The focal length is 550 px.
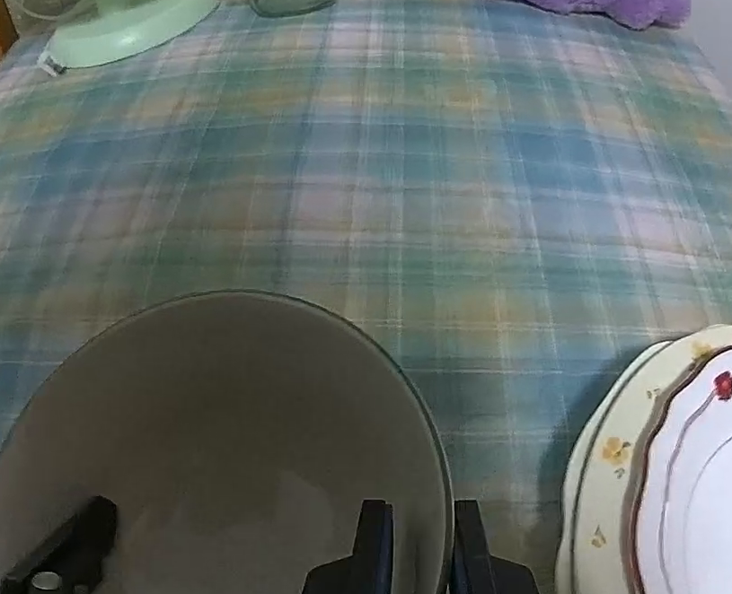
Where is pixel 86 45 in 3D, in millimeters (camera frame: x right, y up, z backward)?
(-247, 230, -409)

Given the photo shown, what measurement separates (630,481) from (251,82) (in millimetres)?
349

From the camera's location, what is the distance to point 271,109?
1.158 ft

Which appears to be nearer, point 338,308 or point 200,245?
point 338,308

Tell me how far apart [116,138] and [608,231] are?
12.64 inches

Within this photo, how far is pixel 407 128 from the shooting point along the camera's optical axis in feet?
1.108

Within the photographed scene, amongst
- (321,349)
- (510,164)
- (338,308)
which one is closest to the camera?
(321,349)

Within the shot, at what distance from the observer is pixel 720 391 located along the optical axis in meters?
0.182

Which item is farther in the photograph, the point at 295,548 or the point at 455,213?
the point at 455,213

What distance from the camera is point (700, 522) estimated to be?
0.174 meters

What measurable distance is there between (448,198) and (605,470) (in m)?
0.177

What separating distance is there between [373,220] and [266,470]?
0.168 metres

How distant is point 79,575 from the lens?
11.9cm

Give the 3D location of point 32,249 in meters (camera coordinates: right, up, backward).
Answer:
(-0.202, 0.035, -0.292)

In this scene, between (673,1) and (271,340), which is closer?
(271,340)

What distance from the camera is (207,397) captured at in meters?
0.157

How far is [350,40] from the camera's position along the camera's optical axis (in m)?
0.408

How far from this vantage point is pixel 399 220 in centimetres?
29.2

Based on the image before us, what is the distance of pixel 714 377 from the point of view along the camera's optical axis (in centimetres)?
18.3

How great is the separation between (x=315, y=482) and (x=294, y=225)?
0.169 meters

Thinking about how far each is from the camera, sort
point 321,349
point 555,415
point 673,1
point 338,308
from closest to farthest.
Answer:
1. point 321,349
2. point 555,415
3. point 338,308
4. point 673,1

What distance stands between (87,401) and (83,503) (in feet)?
0.102

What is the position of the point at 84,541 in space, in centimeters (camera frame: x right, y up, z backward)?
(-8.0, -6.5, -12.9)
